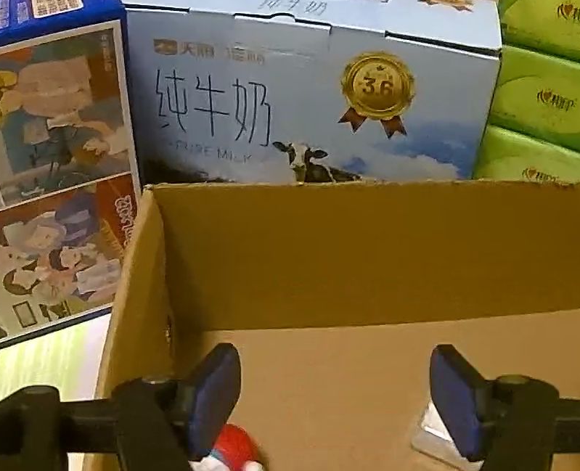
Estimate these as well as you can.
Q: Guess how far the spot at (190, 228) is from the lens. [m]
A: Around 0.31 metres.
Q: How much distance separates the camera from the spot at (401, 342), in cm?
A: Around 37 centimetres.
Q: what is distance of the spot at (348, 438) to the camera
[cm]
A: Around 32 centimetres.
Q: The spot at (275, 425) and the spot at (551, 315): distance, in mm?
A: Around 228 millimetres.
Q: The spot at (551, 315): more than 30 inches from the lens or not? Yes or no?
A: No.
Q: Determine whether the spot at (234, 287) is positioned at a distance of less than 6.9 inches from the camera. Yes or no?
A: No.
